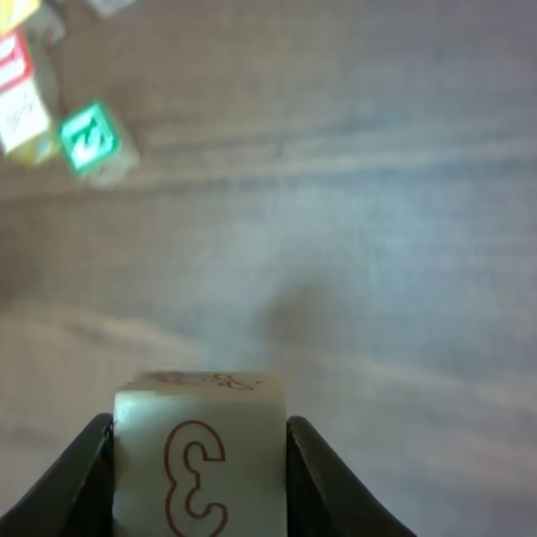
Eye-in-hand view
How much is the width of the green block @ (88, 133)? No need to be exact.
30 mm

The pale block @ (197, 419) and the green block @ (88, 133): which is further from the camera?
the green block

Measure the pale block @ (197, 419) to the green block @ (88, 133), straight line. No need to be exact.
200 mm

